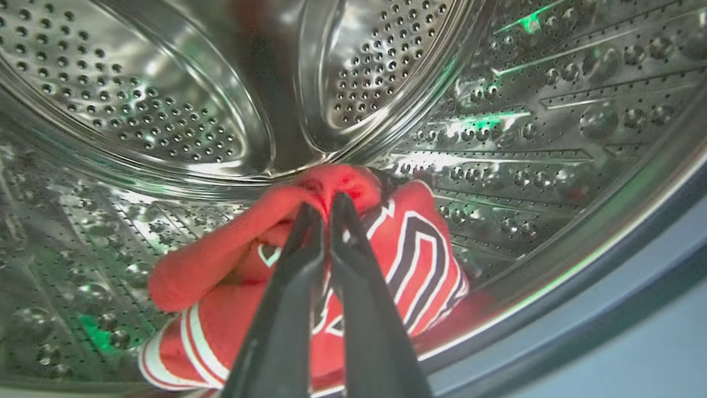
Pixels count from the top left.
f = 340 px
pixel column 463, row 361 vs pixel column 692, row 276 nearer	pixel column 692, row 276
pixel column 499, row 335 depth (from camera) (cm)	20.0
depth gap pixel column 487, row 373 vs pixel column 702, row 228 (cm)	4.5
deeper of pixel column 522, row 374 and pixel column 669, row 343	pixel column 522, row 374
